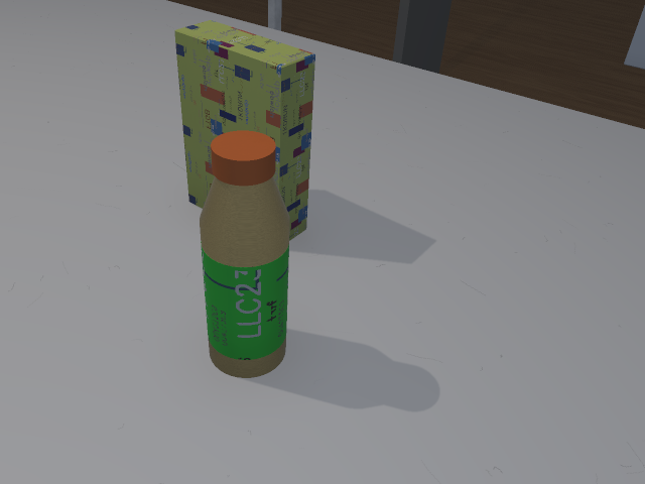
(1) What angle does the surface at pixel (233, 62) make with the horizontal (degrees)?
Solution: 90 degrees
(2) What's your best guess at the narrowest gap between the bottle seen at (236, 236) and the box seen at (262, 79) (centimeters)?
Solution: 7.6 cm
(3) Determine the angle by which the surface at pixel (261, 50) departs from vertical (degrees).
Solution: 90 degrees
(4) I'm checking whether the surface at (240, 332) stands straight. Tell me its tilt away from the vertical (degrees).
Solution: 0 degrees
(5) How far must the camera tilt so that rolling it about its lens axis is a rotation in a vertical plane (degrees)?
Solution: 36 degrees
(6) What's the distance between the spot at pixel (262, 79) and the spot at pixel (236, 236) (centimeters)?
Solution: 13.1 cm
